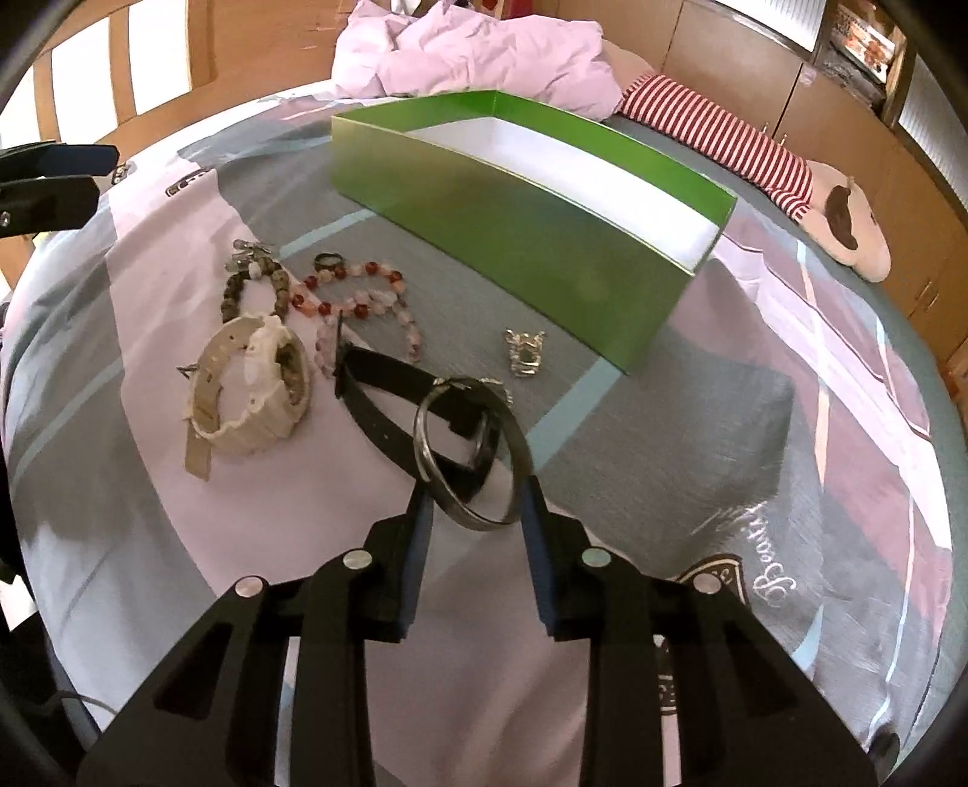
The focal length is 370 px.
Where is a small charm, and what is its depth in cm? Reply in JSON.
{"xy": [526, 348], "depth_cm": 17.9}
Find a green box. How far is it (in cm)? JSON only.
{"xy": [610, 283], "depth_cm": 16.2}
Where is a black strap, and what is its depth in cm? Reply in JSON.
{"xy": [361, 367], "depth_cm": 15.7}
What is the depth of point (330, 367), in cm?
16.6
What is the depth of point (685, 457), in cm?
16.3
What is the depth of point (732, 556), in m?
0.118
